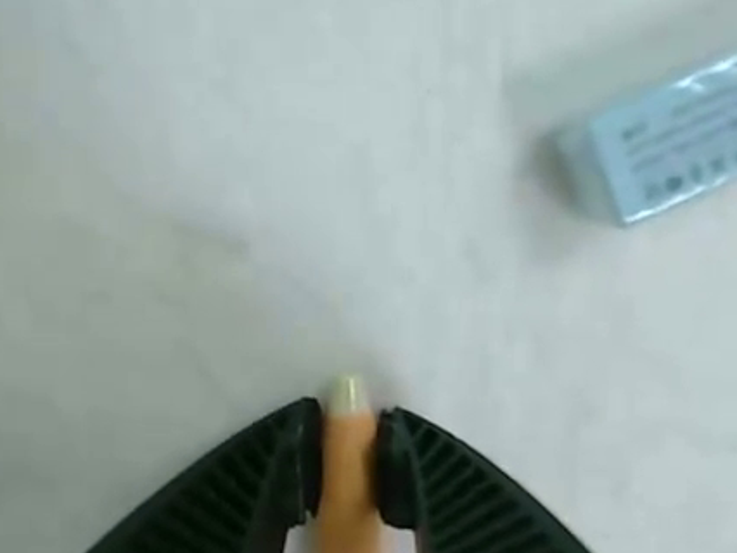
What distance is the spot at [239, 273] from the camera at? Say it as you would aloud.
Thirteen centimetres.
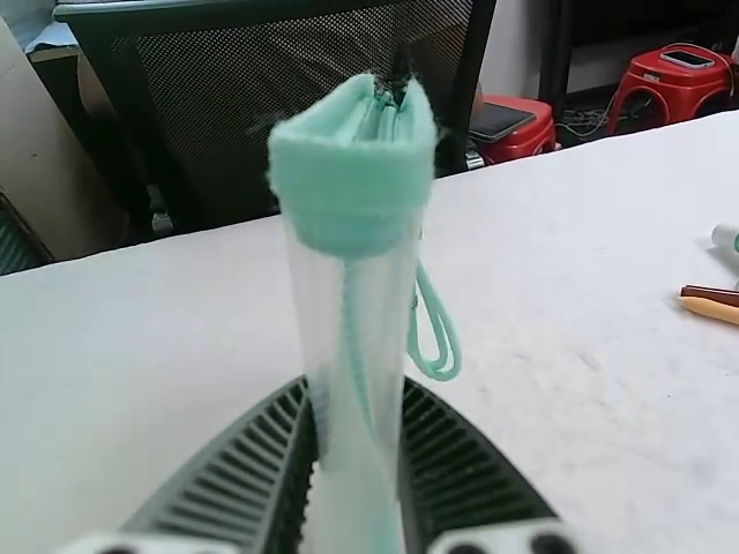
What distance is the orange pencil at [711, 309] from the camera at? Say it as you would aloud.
Thirty-one centimetres.
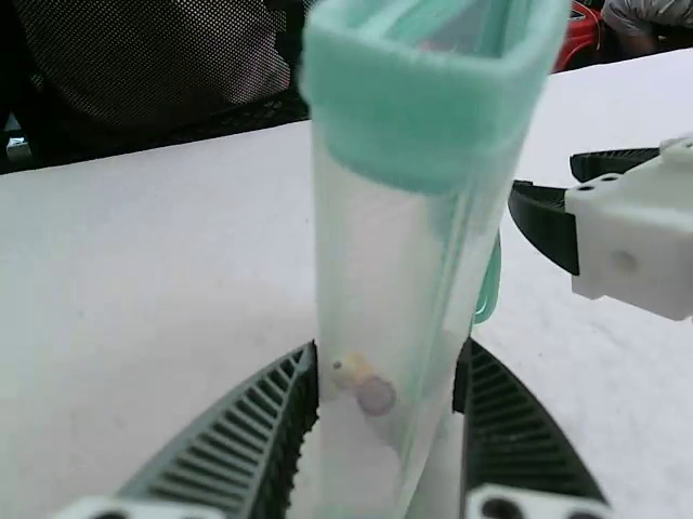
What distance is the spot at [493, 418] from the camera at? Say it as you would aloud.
Ten centimetres.
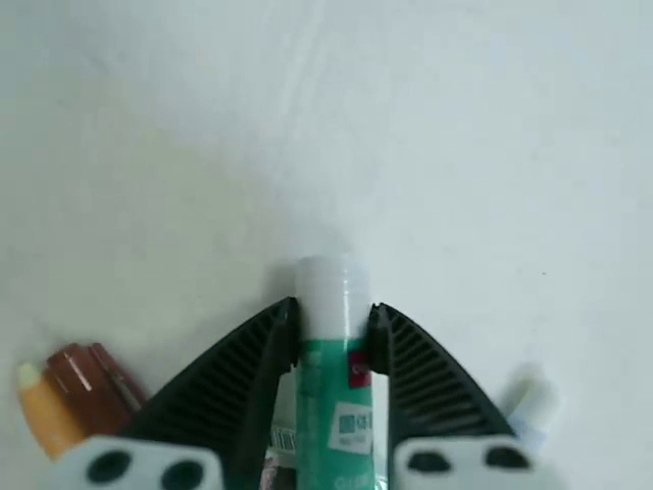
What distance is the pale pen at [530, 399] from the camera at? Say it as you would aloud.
Sixteen centimetres.
